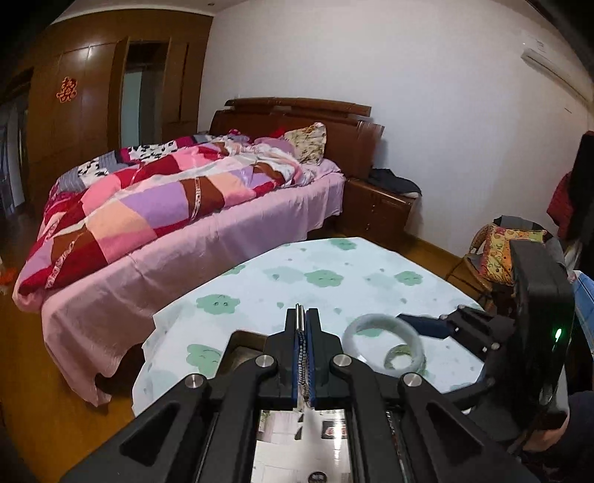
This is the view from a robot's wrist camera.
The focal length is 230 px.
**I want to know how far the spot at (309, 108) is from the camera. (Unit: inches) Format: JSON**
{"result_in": 69.6}

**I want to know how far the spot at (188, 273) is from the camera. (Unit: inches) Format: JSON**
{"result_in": 30.4}

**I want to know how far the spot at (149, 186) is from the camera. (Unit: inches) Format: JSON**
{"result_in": 29.7}

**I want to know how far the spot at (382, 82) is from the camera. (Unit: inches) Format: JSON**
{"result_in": 56.0}

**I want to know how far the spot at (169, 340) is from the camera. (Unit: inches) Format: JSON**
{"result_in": 10.0}

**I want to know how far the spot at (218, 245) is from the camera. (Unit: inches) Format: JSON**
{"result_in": 34.1}

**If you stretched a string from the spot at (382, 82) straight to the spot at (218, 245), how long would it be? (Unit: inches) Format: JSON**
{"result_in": 72.2}

